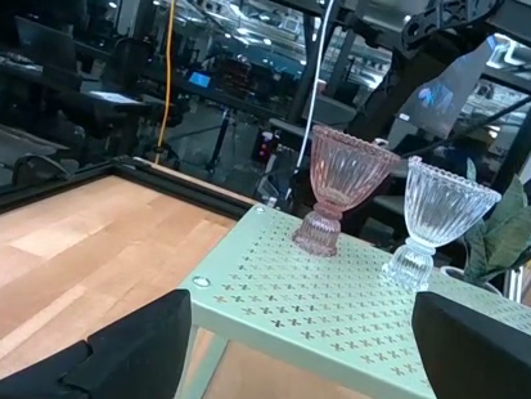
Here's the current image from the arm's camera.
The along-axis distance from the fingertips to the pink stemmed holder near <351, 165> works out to 19.5 centimetres.
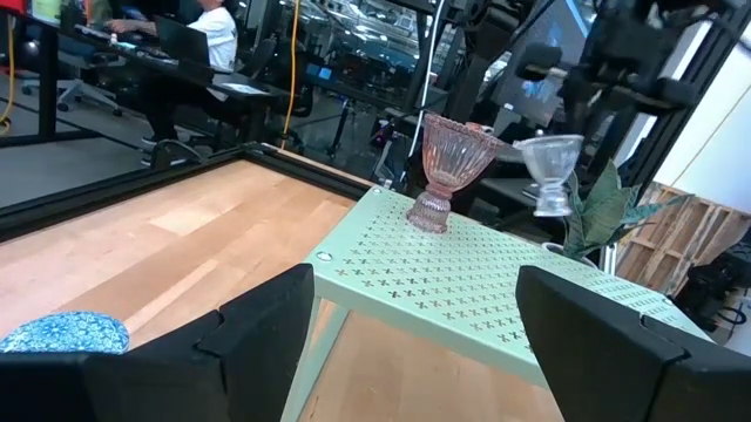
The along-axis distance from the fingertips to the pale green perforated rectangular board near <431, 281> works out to 11.5 centimetres.
